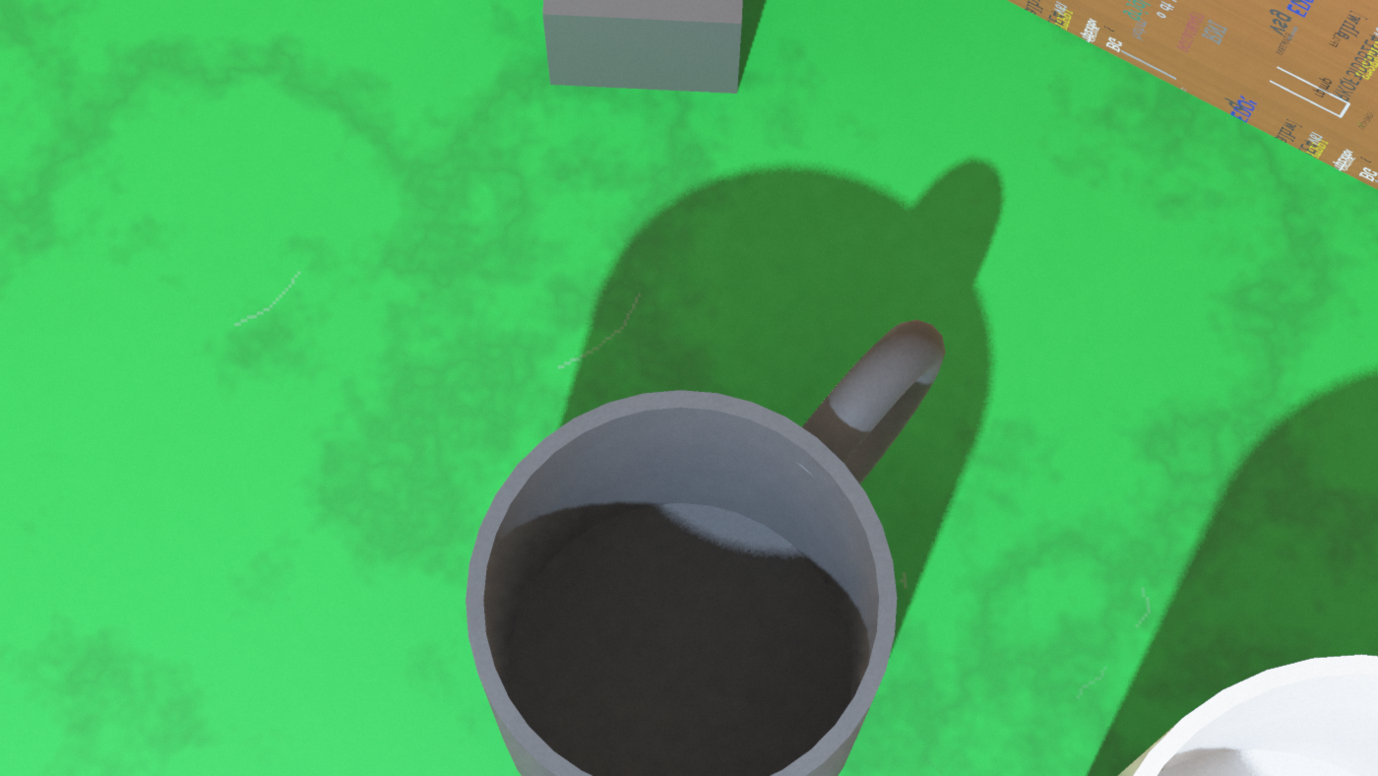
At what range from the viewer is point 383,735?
56.8 cm

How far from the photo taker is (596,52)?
0.583m

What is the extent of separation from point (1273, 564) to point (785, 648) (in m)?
0.097

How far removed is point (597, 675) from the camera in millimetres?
567

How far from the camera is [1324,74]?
56.2 cm

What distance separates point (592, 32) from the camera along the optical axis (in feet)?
1.881

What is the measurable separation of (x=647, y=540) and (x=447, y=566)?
0.039 metres

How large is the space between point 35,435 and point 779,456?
158mm

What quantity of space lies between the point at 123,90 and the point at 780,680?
17.9 cm

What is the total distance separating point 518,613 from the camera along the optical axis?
1.869 feet

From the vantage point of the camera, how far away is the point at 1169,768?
22.18 inches

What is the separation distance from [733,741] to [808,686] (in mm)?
18

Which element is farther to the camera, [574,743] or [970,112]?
[970,112]

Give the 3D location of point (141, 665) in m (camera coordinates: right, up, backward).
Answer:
(-0.105, -0.053, -0.571)

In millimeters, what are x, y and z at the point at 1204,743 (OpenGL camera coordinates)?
(93, -64, -538)

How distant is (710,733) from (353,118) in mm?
144

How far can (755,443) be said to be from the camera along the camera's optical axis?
0.517m

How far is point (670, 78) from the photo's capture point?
59.5cm

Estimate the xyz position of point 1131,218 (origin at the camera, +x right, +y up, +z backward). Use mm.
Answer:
(89, 34, -596)
